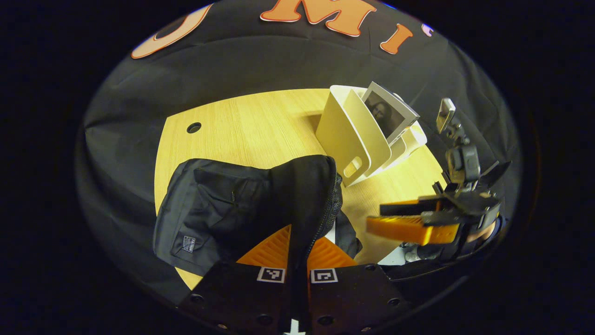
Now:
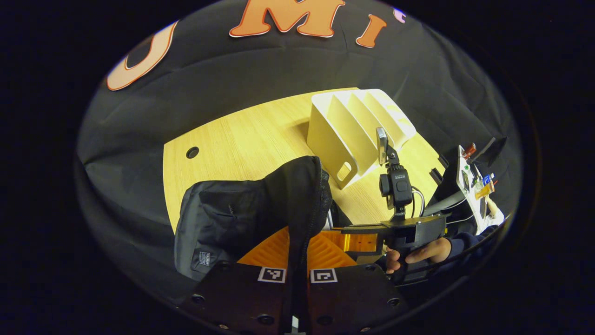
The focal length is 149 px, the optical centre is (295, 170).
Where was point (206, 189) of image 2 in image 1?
[202, 167]
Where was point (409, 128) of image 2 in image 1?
[421, 137]
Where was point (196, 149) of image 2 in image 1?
[198, 124]
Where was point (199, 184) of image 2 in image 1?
[194, 161]
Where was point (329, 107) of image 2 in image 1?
[346, 100]
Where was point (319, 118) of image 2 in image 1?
[335, 109]
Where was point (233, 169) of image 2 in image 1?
[233, 150]
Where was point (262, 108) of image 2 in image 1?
[274, 95]
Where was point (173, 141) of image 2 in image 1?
[177, 115]
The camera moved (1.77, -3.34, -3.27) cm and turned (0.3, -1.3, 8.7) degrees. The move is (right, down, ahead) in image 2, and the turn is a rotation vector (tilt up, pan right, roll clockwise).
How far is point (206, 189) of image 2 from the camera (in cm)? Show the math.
Same point in image 1: (202, 167)
Lens distortion: too large to triangulate
Depth ≈ 33.3 cm
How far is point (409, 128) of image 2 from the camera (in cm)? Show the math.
Same point in image 1: (421, 137)
Lens distortion: too large to triangulate
Depth ≈ 40.9 cm
